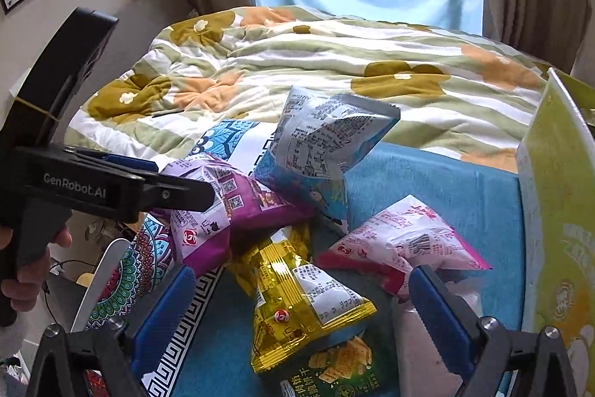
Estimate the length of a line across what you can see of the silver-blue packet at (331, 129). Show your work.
True size ≈ 9.2 cm
Opposite edges: (298, 195), (350, 94)
Size in pixels = √((350 - 298)² + (195 - 94)²) = 114 px
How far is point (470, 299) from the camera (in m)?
0.141
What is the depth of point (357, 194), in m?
0.241
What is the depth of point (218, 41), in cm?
88.1
